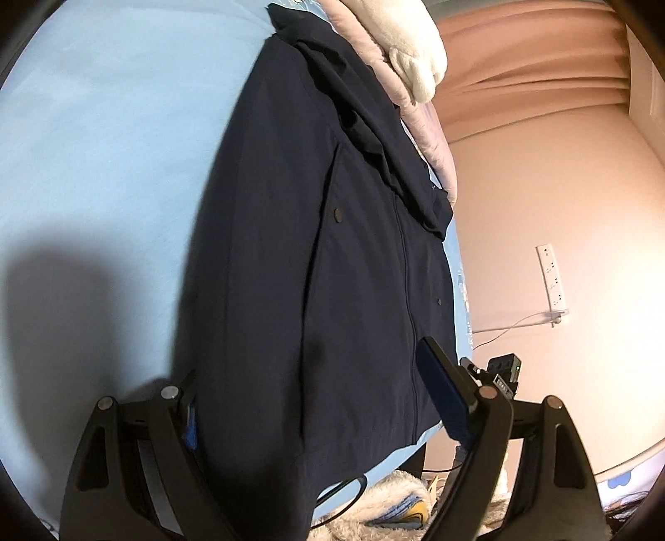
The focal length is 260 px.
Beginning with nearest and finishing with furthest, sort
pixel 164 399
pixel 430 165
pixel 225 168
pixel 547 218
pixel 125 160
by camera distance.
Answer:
pixel 164 399, pixel 125 160, pixel 225 168, pixel 430 165, pixel 547 218

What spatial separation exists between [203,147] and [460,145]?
5.166 feet

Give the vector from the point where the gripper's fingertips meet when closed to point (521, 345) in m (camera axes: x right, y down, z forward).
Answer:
(0.931, 0.306, 0.830)

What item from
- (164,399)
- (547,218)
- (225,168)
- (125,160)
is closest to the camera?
(164,399)

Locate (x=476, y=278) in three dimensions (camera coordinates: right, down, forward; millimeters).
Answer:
(748, 16, 1162)

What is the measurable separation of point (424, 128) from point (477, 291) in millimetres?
896

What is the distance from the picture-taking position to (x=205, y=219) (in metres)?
0.130

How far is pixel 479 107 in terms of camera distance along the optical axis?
979 mm

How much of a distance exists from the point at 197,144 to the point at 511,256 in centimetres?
137.4

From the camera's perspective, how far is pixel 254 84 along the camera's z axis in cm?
16.1

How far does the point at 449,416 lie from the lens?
0.243ft

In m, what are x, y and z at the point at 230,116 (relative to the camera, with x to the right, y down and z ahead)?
(-0.073, -0.116, 0.151)

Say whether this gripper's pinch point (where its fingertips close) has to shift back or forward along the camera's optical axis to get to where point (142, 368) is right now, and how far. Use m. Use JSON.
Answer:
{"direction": "back", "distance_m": 0.042}

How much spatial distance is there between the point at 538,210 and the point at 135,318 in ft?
5.034

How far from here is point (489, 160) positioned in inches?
45.52

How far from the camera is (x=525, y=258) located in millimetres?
1024

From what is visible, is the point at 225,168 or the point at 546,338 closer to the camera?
the point at 225,168

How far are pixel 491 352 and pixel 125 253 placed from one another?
1.371 m

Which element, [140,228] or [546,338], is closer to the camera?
[140,228]

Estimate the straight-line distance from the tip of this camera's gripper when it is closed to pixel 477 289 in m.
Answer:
1.266

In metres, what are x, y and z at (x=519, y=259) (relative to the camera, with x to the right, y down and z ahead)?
(0.958, -0.083, 1.042)

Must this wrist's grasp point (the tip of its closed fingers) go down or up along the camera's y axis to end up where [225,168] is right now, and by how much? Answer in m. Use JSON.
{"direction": "up", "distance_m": 0.100}

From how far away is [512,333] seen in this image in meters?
1.004

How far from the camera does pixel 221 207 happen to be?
0.426ft

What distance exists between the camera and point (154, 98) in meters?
0.102

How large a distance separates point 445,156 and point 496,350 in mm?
942

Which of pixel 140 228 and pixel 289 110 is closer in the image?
pixel 140 228
